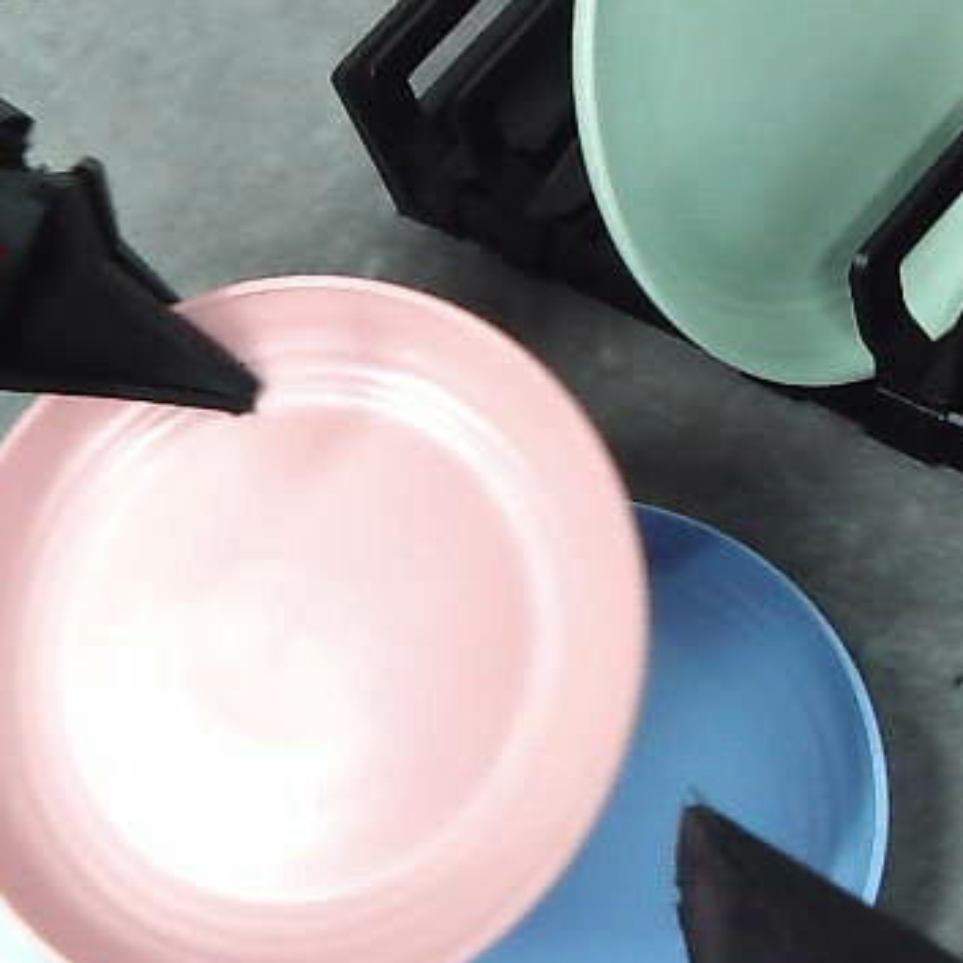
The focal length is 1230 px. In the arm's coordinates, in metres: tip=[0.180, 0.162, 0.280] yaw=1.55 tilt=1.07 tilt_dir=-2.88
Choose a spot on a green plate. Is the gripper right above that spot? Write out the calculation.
Green plate: pixel (803, 126)
Where the gripper would land: below the image
Offset right in the image ≈ 0.084 m
Offset up in the image ≈ 0.278 m
Image right, in the arm's axes = (cos(yaw), sin(yaw)) = (cos(1.55), sin(1.55)) = (0.021, 1.000)
Image up, in the arm's axes = (-sin(yaw), cos(yaw)) = (-1.000, 0.021)
Move = offset right × image right + offset up × image up = 0.084 × (0.021, 1.000) + 0.278 × (-1.000, 0.021) = (-0.276, 0.090) m
Goal = tip + move = (0.180, 0.162) + (-0.276, 0.090) = (-0.096, 0.252) m
Length of the move = √((-0.276)² + 0.090²) = 0.290 m
Lined up (within 0.02 m)? 0.290 ≥ 0.02, so no
